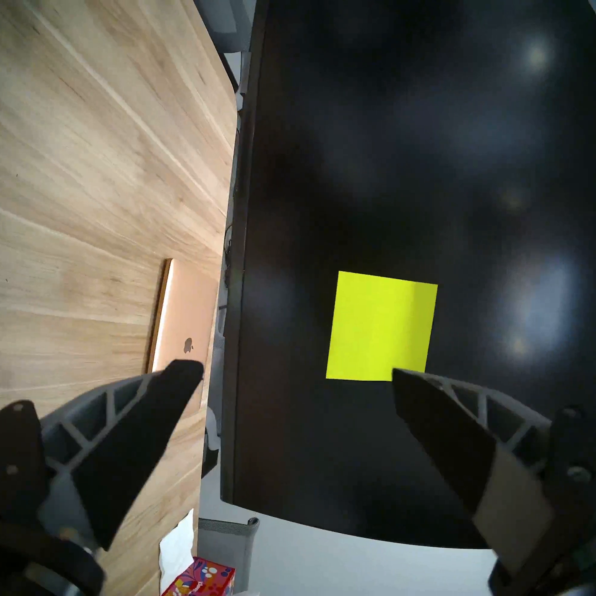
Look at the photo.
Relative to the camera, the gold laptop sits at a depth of 0.56m.
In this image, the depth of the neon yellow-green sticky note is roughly 0.21m.
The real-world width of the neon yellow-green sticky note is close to 0.07m.
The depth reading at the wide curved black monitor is 0.21m.
